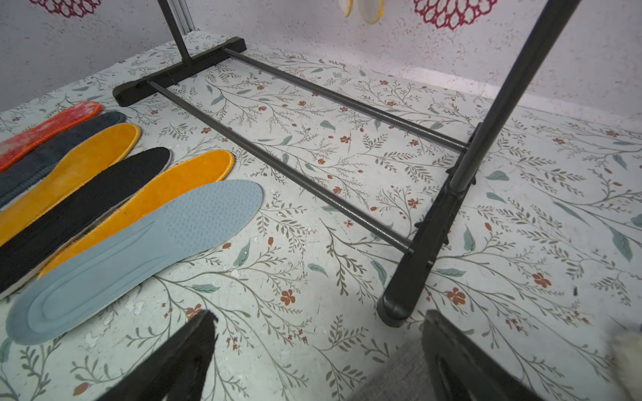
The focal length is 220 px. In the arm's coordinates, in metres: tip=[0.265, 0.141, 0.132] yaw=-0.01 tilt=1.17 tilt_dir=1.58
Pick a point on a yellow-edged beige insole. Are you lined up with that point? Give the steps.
Yellow-edged beige insole: pixel (206, 169)
Going straight down, the gripper lands at: (324, 363)
Offset right in the picture ~ -0.171 m
Offset up in the picture ~ 0.215 m
Picture right, in the arm's axes = (cos(yaw), sin(yaw)) = (cos(-0.01), sin(-0.01)) = (1.000, -0.010)
Picture up, in the arm's axes = (-sin(yaw), cos(yaw)) = (0.010, 1.000)
Move = offset right * picture right + offset up * picture up = -0.171 * (1.000, -0.010) + 0.215 * (0.010, 1.000) = (-0.169, 0.217) m
Target = tip + move = (0.265, 0.141) + (-0.169, 0.217) = (0.096, 0.358) m
Length of the move = sqrt((-0.169)**2 + 0.217**2) = 0.275 m
Lined up (within 0.02 m)? 0.275 >= 0.02, so no
